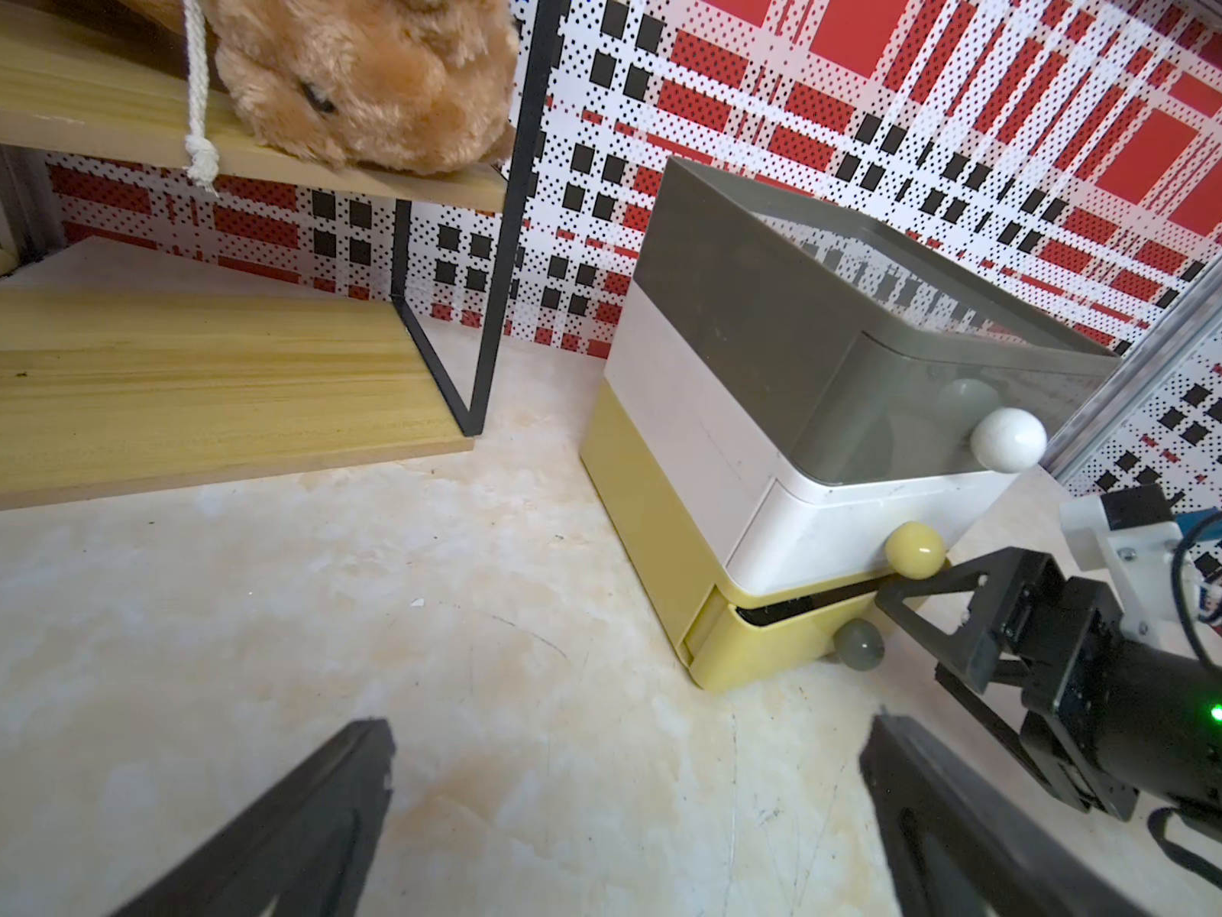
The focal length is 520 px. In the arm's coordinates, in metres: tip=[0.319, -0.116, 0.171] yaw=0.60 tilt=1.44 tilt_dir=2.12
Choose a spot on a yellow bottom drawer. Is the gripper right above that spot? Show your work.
Yellow bottom drawer: pixel (767, 643)
Spot straight below the gripper: below the picture
Offset right in the picture ≈ 0.121 m
Offset up in the picture ≈ 0.128 m
Picture right, in the arm's axes = (cos(yaw), sin(yaw)) = (cos(0.60), sin(0.60)) = (0.825, 0.565)
Picture up, in the arm's axes = (-sin(yaw), cos(yaw)) = (-0.565, 0.825)
Move = offset right × picture right + offset up × picture up = 0.121 × (0.825, 0.565) + 0.128 × (-0.565, 0.825) = (0.028, 0.174) m
New position = tip + move = (0.319, -0.116) + (0.028, 0.174) = (0.347, 0.058) m
Distance to move = √(0.028² + 0.174²) = 0.176 m
Lined up (within 0.02 m)? 0.176 ≥ 0.02, so no
